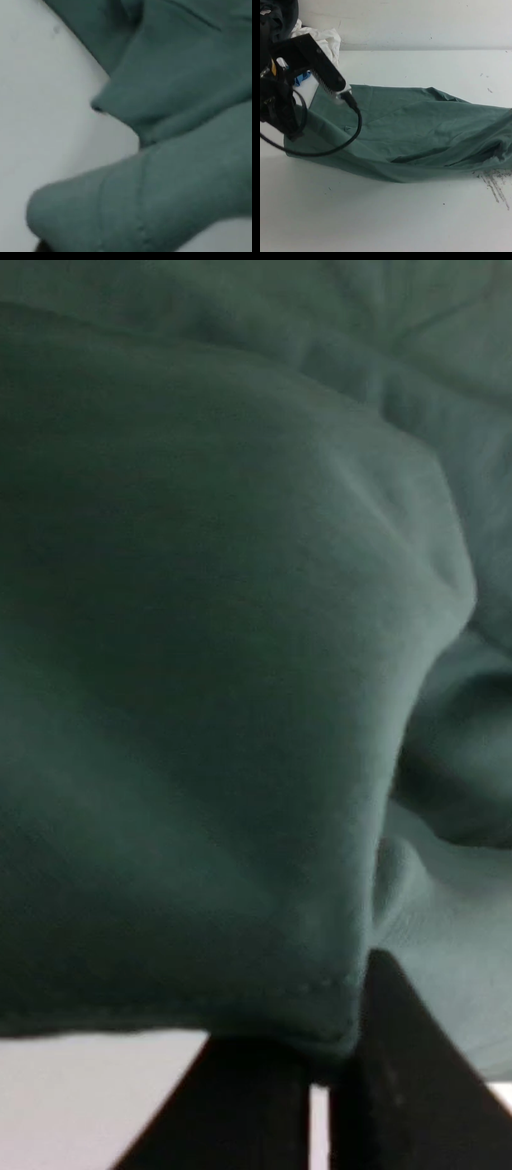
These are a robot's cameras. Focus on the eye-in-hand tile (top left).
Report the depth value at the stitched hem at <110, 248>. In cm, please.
It's roughly 10.2 centimeters from the lens.

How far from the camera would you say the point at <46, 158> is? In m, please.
Looks like 0.318 meters.

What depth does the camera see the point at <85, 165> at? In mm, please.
Its depth is about 310 millimeters.

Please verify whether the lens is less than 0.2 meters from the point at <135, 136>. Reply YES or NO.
NO

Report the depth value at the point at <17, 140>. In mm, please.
Depth: 323 millimeters.

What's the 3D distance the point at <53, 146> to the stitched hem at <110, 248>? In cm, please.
My estimate is 21.7 centimeters.

